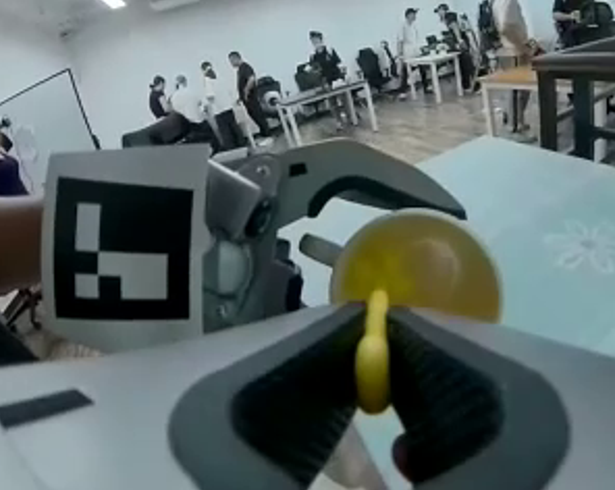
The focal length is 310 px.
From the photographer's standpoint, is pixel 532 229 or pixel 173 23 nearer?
pixel 532 229

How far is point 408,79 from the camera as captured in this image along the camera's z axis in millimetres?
4719

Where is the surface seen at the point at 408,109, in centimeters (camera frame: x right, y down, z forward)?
(154.4, -210.6, 440.5)

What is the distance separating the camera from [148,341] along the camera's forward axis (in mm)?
127

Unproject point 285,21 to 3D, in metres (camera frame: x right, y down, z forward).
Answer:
(-0.543, -3.718, 4.518)

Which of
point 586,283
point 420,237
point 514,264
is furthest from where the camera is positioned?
point 514,264

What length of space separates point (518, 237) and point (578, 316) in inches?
8.39

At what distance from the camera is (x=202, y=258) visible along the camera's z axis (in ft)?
0.432

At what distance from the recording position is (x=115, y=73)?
4556 millimetres

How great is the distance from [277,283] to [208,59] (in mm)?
5724

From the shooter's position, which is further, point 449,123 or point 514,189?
point 449,123

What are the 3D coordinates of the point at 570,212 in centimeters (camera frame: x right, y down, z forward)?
(52.8, -3.5, 50.2)

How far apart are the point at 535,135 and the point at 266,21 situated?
4.632 m

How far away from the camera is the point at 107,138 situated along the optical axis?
504.3 cm

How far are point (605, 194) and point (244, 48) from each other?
18.288 ft

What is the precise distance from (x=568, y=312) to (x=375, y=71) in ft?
18.453

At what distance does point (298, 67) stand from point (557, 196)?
5350 mm

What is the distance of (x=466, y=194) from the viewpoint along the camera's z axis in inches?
27.89

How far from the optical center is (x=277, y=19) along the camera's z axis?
448.8 cm

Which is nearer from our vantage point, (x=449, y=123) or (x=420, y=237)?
(x=420, y=237)

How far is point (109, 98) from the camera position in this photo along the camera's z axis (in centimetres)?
474.0

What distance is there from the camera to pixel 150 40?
439.1 centimetres

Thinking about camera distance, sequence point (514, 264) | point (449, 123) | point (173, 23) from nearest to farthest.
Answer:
point (514, 264) → point (449, 123) → point (173, 23)
